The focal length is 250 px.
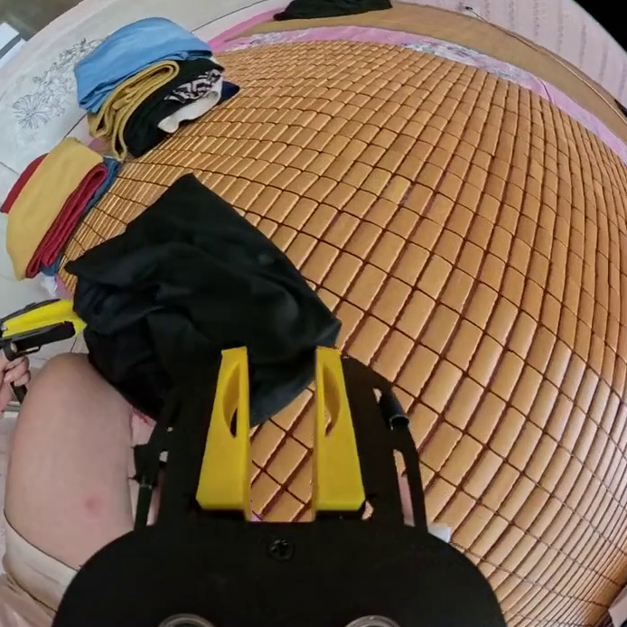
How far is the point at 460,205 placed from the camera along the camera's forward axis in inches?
8.72

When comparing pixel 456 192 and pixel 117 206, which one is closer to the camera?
pixel 456 192

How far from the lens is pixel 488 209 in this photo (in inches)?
8.49

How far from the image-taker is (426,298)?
0.659 feet

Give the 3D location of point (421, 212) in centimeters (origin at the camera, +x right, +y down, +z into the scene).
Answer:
(10.3, -9.7, 22.6)

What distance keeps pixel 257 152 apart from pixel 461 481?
1.334ft

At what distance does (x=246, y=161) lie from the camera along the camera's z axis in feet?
0.957

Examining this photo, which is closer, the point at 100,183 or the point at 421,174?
the point at 421,174

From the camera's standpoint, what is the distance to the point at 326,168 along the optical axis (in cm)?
26.4

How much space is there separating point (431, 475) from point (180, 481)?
0.604ft

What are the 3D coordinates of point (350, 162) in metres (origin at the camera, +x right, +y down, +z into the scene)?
(0.044, -0.167, 0.259)

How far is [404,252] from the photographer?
0.710 feet

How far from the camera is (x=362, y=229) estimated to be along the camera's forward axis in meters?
0.230

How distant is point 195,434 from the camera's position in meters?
0.067

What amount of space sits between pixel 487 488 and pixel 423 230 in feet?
0.732

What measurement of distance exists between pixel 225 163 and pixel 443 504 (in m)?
0.433

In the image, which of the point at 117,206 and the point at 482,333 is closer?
the point at 482,333

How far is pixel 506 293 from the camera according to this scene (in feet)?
0.624

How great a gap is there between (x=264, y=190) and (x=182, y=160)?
0.185 meters

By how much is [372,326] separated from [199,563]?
0.188m

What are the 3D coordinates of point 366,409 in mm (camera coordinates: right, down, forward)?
(19, 32, 82)
